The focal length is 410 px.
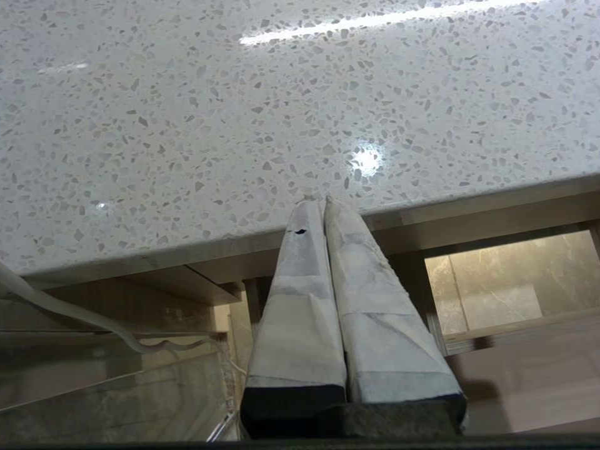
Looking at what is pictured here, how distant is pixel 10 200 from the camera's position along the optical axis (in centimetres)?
16.6

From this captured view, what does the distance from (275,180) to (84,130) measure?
0.290 ft

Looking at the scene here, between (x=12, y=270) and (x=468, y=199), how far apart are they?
191mm

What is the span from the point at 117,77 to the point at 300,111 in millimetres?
86

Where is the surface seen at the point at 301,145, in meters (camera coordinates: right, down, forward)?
(0.000, -0.034, 0.175)

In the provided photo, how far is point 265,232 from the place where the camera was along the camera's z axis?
166 millimetres

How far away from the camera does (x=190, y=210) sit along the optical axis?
0.546ft

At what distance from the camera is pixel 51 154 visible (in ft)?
0.563

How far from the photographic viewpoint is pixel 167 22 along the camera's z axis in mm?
188

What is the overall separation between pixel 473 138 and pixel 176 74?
0.444 ft

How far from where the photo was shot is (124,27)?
0.187 metres

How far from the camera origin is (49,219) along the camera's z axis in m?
0.165

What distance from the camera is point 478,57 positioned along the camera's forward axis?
7.48 inches

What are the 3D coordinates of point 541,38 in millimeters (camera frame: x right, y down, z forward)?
(113, -88, 195)

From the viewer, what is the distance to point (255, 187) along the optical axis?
16.9cm

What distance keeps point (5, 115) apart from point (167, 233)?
0.095m

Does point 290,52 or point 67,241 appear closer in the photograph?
point 67,241

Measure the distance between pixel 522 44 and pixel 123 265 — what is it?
0.208 meters

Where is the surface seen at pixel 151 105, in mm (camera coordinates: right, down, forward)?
(-67, -54, 178)

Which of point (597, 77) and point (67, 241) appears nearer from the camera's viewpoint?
point (67, 241)
